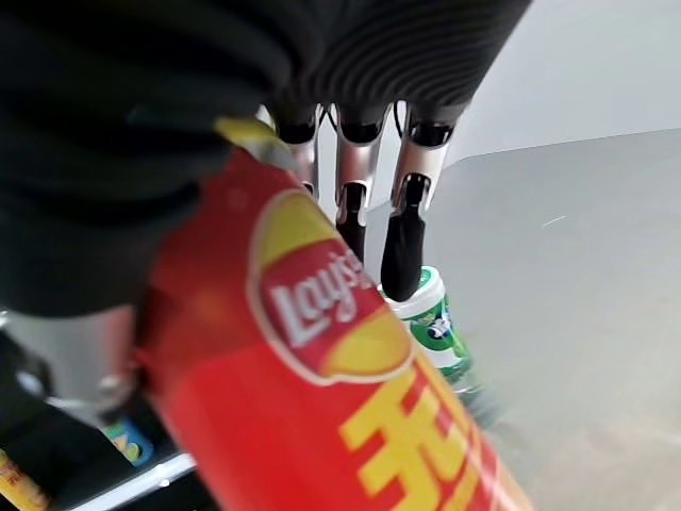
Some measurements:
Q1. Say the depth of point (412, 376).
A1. 0.071 metres

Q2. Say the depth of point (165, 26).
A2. 0.040 metres

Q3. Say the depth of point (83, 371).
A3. 0.062 metres

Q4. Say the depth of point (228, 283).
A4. 0.065 metres

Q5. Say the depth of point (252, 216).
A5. 0.069 metres

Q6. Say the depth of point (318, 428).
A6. 0.062 metres

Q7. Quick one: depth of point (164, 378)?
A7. 0.066 metres

